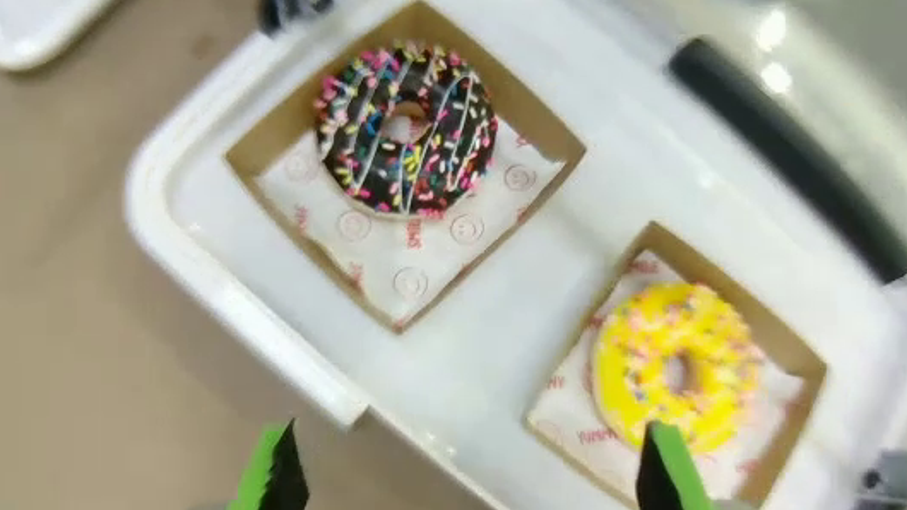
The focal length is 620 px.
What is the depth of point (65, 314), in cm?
30.1
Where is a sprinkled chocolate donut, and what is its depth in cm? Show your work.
Position in the image: (413, 175)
Edges: (316, 133), (496, 126)
Apparent size = √((496 − 316)² + (133 − 126)²) = 180 px
Physical size ≈ 9.0 cm
Depth = focal length × physical size / apparent size = 620 × 9.0 / 180 = 31.0 cm
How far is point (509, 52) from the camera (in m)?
0.356
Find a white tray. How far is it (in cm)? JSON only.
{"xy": [454, 382], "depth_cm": 31.3}
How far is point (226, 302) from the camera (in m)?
0.288
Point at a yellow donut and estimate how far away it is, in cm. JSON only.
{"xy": [675, 320], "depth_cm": 29.9}
